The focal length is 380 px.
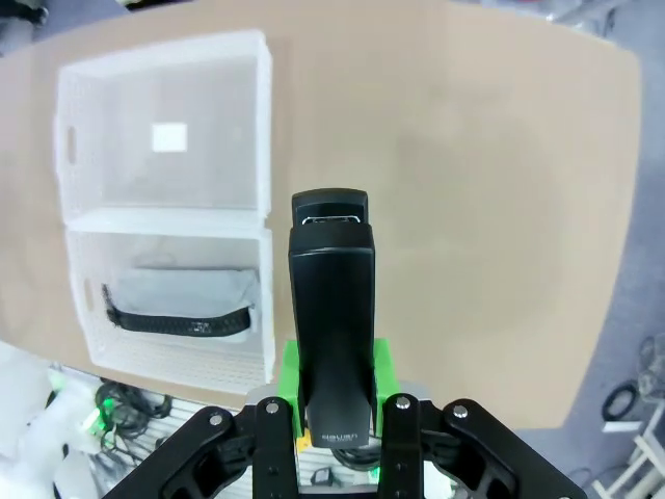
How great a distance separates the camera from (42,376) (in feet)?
2.557

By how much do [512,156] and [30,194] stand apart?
73.7cm

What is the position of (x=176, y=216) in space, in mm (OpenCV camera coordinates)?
(-195, -48, 433)

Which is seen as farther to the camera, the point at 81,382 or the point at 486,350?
the point at 81,382

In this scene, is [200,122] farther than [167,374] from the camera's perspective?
No

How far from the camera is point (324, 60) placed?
0.399 metres

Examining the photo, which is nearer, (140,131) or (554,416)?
(140,131)

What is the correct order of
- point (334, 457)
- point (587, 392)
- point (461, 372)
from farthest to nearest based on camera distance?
point (587, 392), point (334, 457), point (461, 372)

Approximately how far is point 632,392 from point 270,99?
7.291 ft

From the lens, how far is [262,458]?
8.4 cm

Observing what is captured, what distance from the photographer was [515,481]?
0.248ft

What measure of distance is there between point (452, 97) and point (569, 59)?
17.6cm

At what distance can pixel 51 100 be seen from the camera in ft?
1.424

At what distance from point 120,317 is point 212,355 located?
0.153 meters

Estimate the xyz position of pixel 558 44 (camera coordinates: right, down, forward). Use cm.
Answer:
(28.2, -26.7, 36.0)

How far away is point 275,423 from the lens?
3.83 inches

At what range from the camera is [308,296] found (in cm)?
11.2

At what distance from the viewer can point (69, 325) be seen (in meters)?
0.551

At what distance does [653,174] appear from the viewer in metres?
1.189

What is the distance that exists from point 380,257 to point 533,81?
0.296m

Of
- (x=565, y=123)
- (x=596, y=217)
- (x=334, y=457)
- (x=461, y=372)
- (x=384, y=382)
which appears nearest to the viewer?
(x=384, y=382)

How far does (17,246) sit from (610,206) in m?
0.971

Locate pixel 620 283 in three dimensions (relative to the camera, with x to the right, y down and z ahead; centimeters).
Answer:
(129.6, 12.3, 135.1)
